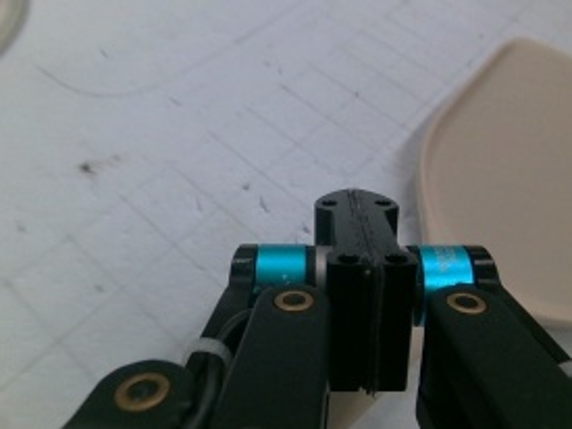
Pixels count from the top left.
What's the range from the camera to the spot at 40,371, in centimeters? Maybe 11.8 centimeters.
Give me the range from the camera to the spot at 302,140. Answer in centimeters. It's roughly 17.1 centimeters from the lens.
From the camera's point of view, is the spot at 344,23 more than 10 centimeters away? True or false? True
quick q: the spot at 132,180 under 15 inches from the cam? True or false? True
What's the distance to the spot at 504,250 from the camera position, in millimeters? Maybe 106 millimeters.
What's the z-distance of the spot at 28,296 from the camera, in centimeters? It's about 12.8 centimeters away.
